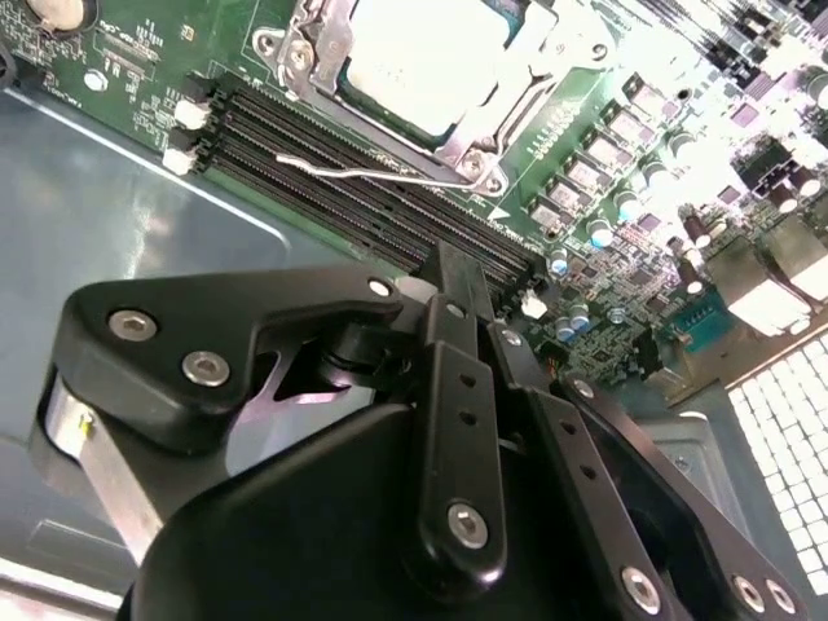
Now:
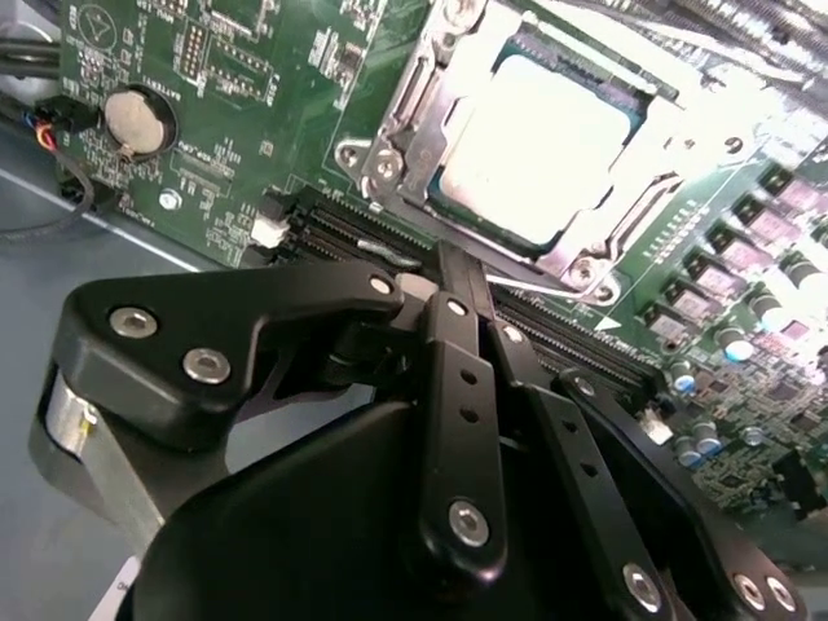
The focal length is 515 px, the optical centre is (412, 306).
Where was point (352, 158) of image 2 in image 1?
[269, 47]
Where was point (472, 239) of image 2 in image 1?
[379, 131]
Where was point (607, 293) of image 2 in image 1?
[497, 185]
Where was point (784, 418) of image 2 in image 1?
[641, 300]
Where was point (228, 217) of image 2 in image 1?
[154, 101]
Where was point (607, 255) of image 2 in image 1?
[495, 149]
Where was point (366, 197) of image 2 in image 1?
[283, 86]
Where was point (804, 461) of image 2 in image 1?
[654, 336]
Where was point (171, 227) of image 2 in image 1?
[98, 108]
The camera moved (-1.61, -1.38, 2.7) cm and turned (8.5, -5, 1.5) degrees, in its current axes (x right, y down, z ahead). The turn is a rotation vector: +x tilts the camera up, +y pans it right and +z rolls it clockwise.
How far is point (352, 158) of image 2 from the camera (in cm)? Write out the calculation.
Match in image 1: (269, 47)
Lens distortion: small
Corrected for the turn = (269, 47) rotated by (-8.5, 5, -1.5) degrees = (318, 144)
Disparity in x = 318 - 352 = -34 px
Pixels from centre = 318 - 412 = -94 px
Depth = (focal length * move right - pixels from centre * move ahead) / disparity = (515 * (-1.61) - (-94) * 2.7) / (-34) = (-829.15 - (-253.8)) / (-34) = -575.35 / (-34) = 16.9 cm
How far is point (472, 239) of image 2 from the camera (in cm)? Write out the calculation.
Match in image 1: (379, 131)
Lens distortion: small
Corrected for the turn = (379, 131) rotated by (-8.5, 5, -1.5) degrees = (421, 213)
Disparity in x = 421 - 472 = -51 px
Pixels from centre = 421 - 412 = 9 px
Depth = (focal length * move right - pixels from centre * move ahead) / disparity = (515 * (-1.61) - 9 * 2.7) / (-51) = (-829.15 - 24.3) / (-51) = -853.45 / (-51) = 16.7 cm
